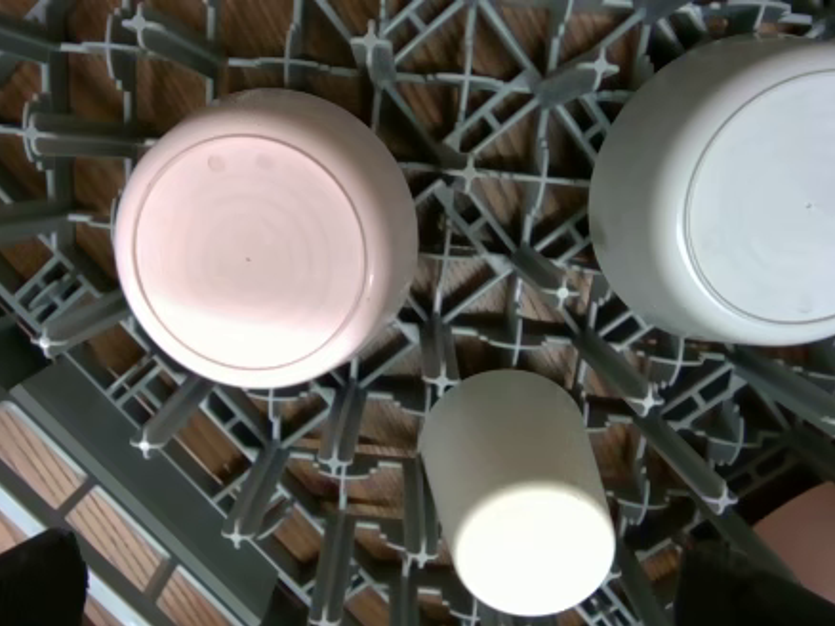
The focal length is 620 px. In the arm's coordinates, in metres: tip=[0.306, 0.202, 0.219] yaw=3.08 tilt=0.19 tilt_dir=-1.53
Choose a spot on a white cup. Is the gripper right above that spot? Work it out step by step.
White cup: pixel (515, 479)
Going straight down, the gripper lands at: (389, 334)
Gap right in the image ≈ 0.044 m
Gap up in the image ≈ -0.041 m
Image right, in the arm's axes = (cos(yaw), sin(yaw)) = (cos(3.08), sin(3.08)) = (-0.998, 0.062)
Image up, in the arm's axes = (-sin(yaw), cos(yaw)) = (-0.062, -0.998)
Move = gap right * image right + gap up * image up = 0.044 * (-0.998, 0.062) + (-0.041) * (-0.062, -0.998) = (-0.041, 0.044) m
Goal = tip + move = (0.306, 0.202) + (-0.041, 0.044) = (0.265, 0.246) m
Length of the move = sqrt((-0.041)^2 + 0.044^2) = 0.060 m
Lined up (within 0.02 m)? 0.060 >= 0.02, so no
